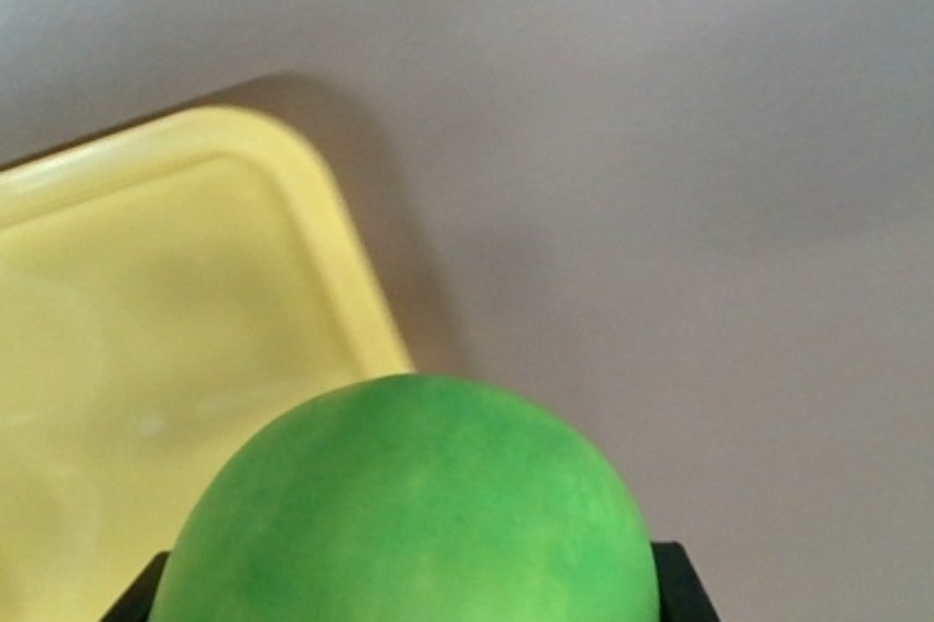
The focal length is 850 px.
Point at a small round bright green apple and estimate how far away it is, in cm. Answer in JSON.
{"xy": [409, 587], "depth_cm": 10.4}
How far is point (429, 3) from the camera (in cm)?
27.9
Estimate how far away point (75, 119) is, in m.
0.295
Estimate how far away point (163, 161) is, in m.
0.272
